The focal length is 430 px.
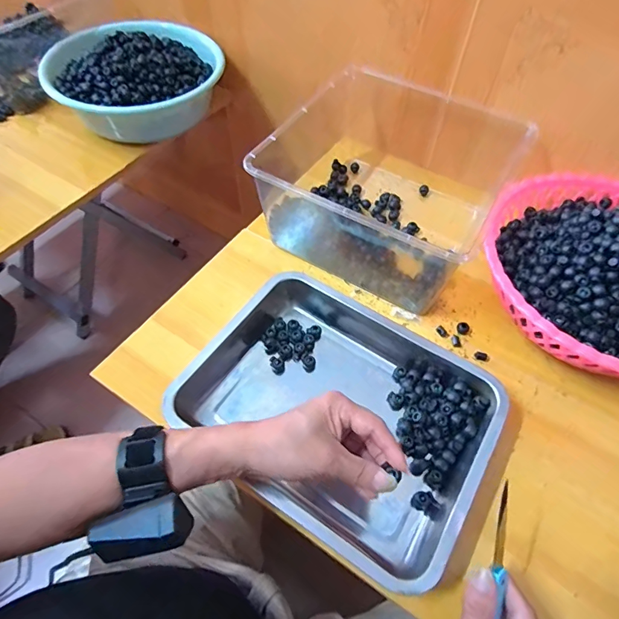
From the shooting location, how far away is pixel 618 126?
1.813 ft

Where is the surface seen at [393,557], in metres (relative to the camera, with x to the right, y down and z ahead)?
(0.080, 0.236, 0.409)

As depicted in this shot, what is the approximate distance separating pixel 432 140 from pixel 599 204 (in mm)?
268

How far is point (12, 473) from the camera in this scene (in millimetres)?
309

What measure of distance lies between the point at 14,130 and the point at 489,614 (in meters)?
0.984

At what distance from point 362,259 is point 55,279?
0.965 metres

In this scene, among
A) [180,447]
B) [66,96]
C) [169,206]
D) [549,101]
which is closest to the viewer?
[180,447]

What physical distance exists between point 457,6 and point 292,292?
0.434 m

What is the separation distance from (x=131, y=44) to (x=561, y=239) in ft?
2.451

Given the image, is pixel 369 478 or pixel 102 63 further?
pixel 102 63

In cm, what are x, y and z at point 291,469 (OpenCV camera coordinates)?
(-1.4, 12.5, 33.5)

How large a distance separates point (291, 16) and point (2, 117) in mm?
547

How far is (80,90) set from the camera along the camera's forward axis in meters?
0.706

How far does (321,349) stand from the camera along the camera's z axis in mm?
535

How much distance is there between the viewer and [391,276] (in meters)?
0.582

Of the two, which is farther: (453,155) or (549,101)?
(453,155)

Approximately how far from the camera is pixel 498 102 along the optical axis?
0.616 meters

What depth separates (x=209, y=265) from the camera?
61.2 centimetres

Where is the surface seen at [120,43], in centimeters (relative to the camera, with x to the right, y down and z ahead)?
(-32.0, -45.2, 72.8)

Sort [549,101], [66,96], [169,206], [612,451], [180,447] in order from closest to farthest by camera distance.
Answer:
[180,447] < [612,451] < [549,101] < [66,96] < [169,206]

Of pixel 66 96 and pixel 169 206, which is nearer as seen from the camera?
pixel 66 96

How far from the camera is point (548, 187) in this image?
1.940 ft

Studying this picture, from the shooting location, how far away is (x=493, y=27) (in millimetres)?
555
